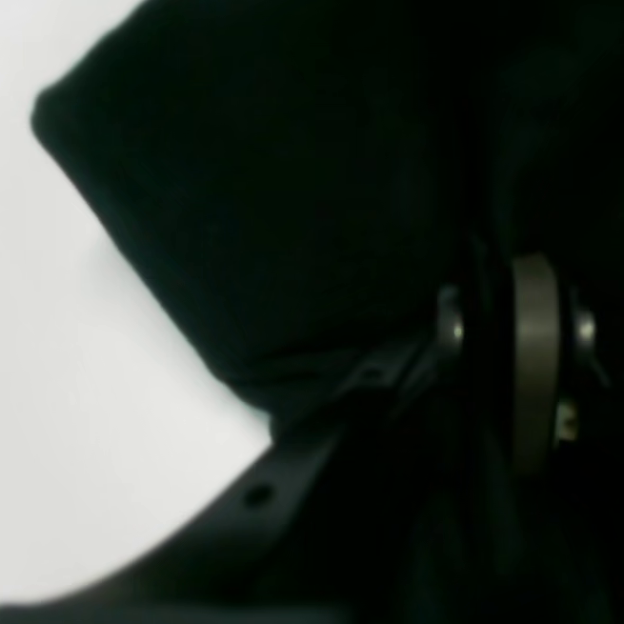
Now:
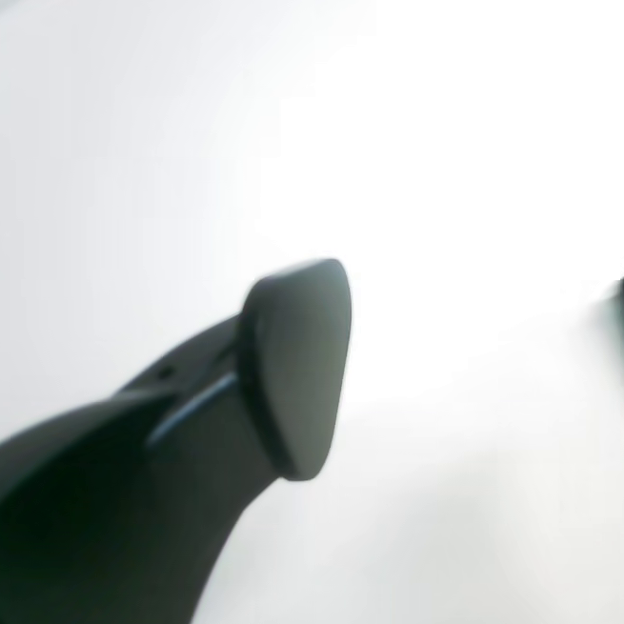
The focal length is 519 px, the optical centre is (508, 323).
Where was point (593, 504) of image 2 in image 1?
[185, 410]
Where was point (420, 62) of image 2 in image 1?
out of view
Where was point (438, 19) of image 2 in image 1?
out of view
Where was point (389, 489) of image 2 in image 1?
out of view
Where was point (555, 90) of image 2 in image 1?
out of view
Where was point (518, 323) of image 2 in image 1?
[3, 134]
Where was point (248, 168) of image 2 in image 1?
out of view
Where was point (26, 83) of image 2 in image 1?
out of view
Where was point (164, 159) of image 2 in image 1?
out of view
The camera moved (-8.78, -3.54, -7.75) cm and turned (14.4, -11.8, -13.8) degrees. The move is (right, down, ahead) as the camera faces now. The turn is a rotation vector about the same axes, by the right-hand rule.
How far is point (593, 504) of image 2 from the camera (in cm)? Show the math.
In image 1: (185, 410)
Lens distortion: small
Corrected for the turn = (185, 410) rotated by (-14.4, 11.8, 13.8) degrees = (279, 469)
Parallax in x = 279 - 593 = -314 px
Pixels from centre = 279 - 508 = -229 px
Depth = (focal length · move right - pixels from centre · move ahead) / parallax = (519 · (-8.78) - (-229) · (-7.75)) / (-314) = (-4556.82 - 1774.75) / (-314) = -6331.57 / (-314) = 20.2 cm
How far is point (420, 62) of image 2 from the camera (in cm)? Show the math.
In image 1: out of view, so can't triangulate
Estimated depth ≈ 30.0 cm
